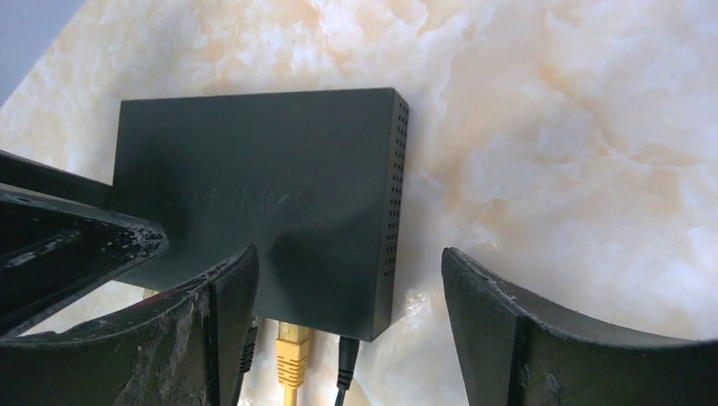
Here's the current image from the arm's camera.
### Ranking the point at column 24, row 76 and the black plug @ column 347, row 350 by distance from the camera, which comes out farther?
Probably the point at column 24, row 76.

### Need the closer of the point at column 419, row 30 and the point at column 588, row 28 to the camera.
The point at column 588, row 28 is closest.

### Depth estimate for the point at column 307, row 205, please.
Estimated at 6 in.

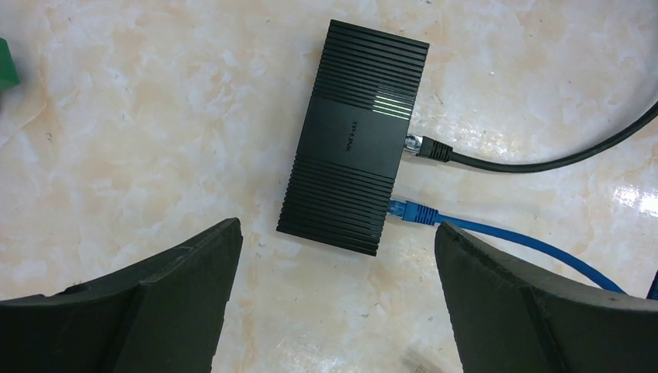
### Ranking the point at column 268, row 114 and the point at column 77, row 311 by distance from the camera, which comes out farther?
Probably the point at column 268, row 114.

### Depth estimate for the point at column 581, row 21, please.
Estimated at 9 in.

